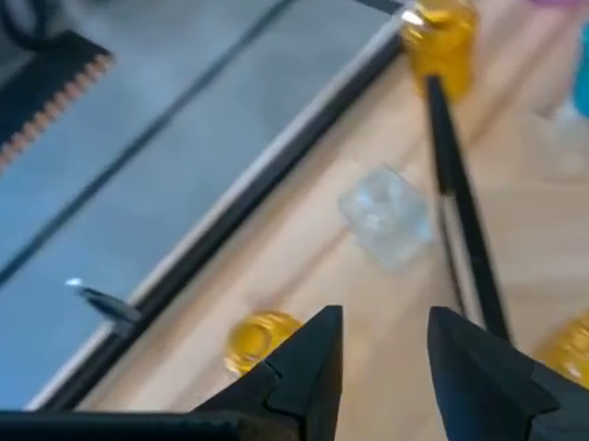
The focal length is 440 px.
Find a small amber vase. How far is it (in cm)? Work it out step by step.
Location: (256, 339)
Edge pixels: (225, 361), (285, 313)
Span in pixels = sqrt((285 - 225)^2 + (361 - 313)^2) = 77 px
Real span ≈ 5.2 cm
Distance from the camera = focal length * real span / span in pixels = 440 * 5.2 / 77 = 29.7 cm
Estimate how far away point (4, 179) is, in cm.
186.5
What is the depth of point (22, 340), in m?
1.505
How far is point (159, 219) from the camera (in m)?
1.588
